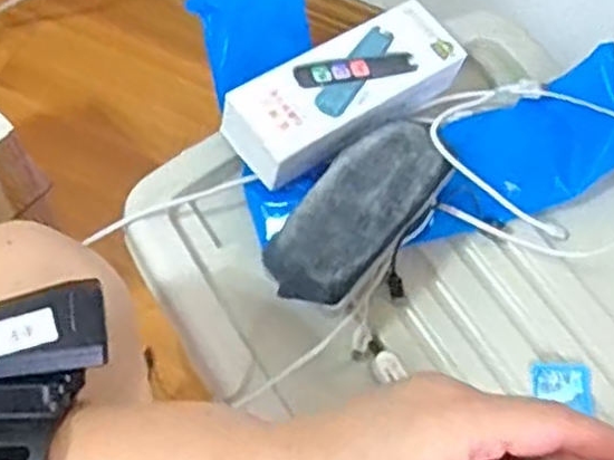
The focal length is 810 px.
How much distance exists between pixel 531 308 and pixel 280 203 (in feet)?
0.617

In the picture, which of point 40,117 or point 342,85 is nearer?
point 342,85

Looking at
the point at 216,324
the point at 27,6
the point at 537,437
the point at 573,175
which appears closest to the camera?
the point at 537,437

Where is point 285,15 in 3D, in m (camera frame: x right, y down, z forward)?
(-0.016, -0.160, 0.596)

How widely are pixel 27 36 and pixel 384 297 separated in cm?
63.7

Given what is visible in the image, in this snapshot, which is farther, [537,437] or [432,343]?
[432,343]

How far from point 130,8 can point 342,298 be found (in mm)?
647

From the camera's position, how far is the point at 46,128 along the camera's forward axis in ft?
3.250

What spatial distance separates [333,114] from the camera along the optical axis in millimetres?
550

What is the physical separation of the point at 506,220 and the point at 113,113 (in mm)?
593

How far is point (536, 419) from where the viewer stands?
29.1 cm

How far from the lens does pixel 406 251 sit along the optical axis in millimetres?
571

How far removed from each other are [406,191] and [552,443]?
0.819 feet

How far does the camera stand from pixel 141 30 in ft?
3.306

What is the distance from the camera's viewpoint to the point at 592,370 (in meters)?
0.556

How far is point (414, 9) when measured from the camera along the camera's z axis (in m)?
0.606

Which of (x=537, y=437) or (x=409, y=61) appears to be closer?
(x=537, y=437)

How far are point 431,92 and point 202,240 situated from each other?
0.205 m

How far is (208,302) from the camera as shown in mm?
547

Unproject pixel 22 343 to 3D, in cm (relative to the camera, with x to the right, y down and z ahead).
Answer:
(-10.4, 4.2, 29.4)

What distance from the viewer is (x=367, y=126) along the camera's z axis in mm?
557

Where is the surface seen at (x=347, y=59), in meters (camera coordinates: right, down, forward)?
(0.029, -0.121, 0.572)

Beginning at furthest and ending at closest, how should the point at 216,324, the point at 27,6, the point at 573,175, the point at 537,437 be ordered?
the point at 27,6
the point at 573,175
the point at 216,324
the point at 537,437
